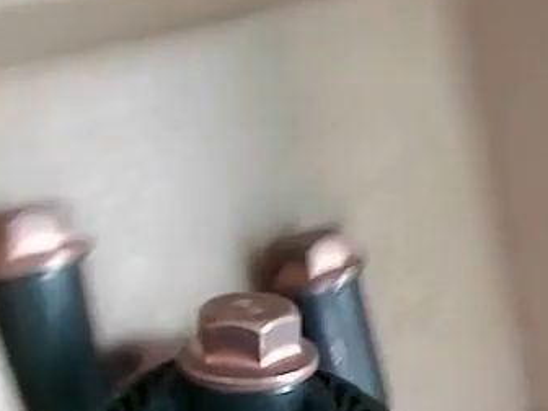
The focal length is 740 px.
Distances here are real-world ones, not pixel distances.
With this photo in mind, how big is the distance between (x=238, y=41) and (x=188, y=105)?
0.02m

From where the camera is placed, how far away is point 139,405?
114 millimetres

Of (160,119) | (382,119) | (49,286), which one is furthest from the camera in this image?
(382,119)

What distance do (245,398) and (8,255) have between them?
0.05m

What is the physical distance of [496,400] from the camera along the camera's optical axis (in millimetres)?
222

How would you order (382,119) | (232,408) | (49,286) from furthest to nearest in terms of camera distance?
(382,119) > (49,286) > (232,408)

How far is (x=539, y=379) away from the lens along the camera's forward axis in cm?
22.5

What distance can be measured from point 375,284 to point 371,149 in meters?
0.04

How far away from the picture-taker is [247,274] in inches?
6.89

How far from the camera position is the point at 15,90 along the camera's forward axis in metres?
0.15

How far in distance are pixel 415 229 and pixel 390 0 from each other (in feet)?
0.20

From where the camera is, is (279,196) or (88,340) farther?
(279,196)

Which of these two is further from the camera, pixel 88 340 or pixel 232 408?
pixel 88 340

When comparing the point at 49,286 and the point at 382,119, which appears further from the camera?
the point at 382,119

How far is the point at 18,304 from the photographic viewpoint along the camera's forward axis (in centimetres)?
13.4

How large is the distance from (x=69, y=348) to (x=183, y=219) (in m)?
0.04

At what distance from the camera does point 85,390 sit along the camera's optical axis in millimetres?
140

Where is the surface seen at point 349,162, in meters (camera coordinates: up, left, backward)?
(0.011, -0.020, -0.192)

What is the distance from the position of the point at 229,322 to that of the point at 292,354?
0.49 inches

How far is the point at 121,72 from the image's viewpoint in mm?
158

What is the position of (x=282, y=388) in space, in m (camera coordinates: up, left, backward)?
(-0.029, -0.001, -0.114)

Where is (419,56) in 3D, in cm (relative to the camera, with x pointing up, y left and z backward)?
(4.1, -4.0, -20.6)

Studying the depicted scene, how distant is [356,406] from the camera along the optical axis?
11.4 cm
